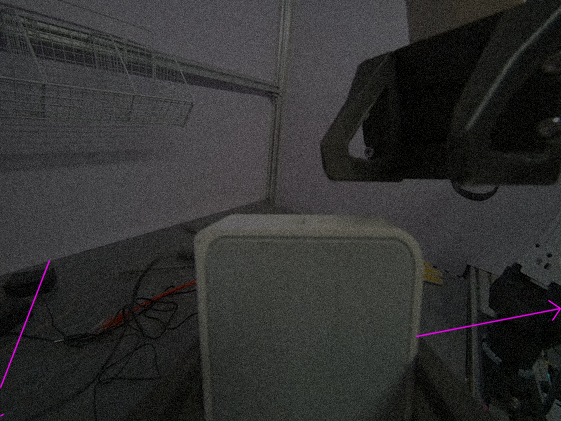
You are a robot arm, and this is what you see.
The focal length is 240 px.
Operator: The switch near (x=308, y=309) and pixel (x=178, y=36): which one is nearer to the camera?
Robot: The switch near (x=308, y=309)
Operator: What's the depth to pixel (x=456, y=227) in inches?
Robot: 24.8 in
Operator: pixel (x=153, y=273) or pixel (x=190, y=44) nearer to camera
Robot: Pixel (x=153, y=273)
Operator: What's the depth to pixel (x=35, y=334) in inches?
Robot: 14.4 in
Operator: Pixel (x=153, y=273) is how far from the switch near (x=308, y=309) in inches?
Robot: 20.0 in
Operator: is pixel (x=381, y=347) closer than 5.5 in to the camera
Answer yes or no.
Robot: Yes
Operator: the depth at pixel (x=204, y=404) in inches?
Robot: 3.1 in
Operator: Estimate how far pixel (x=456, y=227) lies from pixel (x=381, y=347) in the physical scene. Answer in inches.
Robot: 28.7 in
